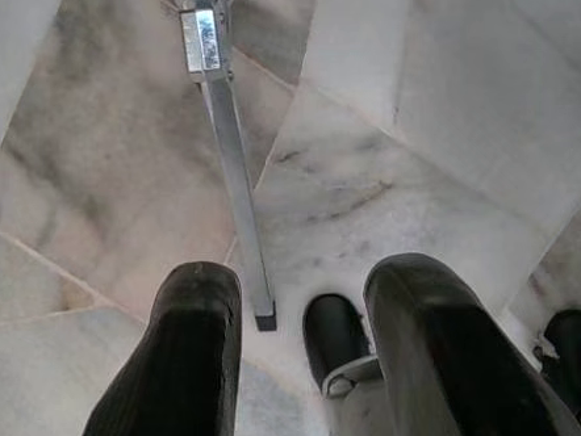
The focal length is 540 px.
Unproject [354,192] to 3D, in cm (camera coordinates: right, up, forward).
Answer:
(7.7, 3.0, 64.3)

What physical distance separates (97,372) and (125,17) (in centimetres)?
43.7

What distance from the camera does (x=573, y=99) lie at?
650 millimetres

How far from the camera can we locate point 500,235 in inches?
25.24

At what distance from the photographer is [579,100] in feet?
2.13

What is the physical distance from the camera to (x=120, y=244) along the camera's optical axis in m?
0.64

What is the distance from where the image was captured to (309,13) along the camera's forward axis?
25.77 inches

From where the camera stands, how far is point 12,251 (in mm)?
637

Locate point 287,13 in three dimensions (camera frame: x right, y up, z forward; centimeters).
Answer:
(-0.4, 24.8, 65.5)

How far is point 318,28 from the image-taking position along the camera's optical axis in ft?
2.15

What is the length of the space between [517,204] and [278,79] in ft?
1.07

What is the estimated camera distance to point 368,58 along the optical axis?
0.65 metres

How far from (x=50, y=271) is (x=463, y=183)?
51.5cm

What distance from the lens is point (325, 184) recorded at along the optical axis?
0.64m

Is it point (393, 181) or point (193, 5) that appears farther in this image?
point (393, 181)

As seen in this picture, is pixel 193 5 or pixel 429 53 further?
pixel 429 53

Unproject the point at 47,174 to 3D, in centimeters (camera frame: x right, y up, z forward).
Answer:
(-29.9, 5.4, 64.3)

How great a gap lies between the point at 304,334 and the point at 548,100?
40.5cm

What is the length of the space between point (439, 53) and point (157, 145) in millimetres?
359

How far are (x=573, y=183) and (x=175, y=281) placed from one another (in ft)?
2.18
